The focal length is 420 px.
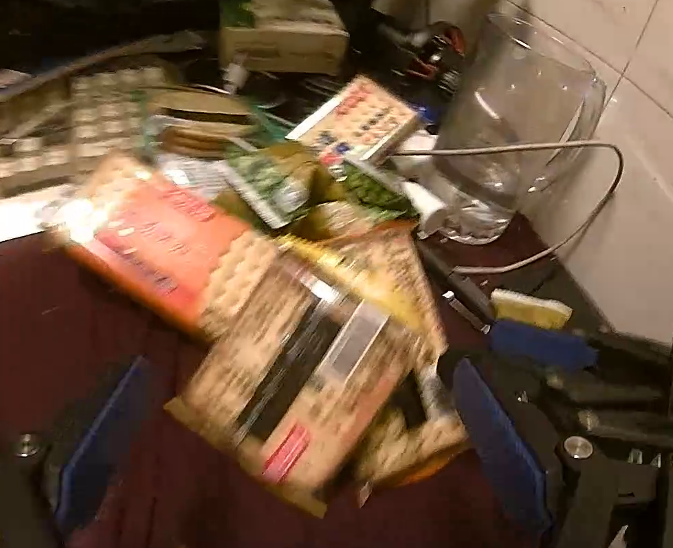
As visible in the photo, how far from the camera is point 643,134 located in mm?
238

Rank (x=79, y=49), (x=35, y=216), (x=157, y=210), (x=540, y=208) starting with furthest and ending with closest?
(x=540, y=208), (x=79, y=49), (x=35, y=216), (x=157, y=210)

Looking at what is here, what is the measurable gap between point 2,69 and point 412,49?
0.31 m

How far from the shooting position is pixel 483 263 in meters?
0.29

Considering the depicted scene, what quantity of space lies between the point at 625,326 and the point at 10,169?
1.475 ft

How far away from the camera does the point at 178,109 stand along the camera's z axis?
0.759ft

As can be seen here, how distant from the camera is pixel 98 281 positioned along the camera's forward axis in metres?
0.20

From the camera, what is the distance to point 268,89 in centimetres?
31.1

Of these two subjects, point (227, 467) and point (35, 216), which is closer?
point (227, 467)

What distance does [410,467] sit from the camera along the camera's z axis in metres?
0.17

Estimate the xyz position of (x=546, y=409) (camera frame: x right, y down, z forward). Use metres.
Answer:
(0.076, 0.049, 0.133)

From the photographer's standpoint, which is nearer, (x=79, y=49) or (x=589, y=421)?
(x=589, y=421)

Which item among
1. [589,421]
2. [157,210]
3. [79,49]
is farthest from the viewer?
[79,49]

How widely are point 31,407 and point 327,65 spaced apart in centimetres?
31.4

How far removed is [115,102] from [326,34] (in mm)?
167

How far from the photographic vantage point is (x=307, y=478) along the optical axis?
0.504 ft

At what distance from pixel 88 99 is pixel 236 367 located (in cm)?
21.6

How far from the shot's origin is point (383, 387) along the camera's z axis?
159 mm

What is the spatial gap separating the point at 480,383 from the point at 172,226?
14.4 cm

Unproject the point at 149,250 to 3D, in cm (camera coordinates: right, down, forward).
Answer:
(-8.1, -1.0, 17.2)

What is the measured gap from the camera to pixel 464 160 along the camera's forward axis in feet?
0.84

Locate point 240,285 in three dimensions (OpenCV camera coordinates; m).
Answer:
(-0.041, 0.005, 0.182)
